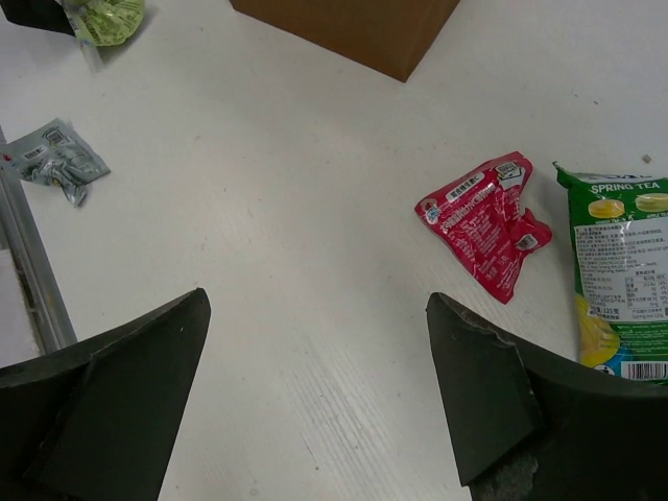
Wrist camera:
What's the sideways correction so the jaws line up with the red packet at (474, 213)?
10.9 cm to the right.
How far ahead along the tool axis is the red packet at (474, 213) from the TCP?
13.4 cm.
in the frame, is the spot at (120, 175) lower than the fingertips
No.
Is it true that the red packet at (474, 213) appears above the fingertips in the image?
Yes.
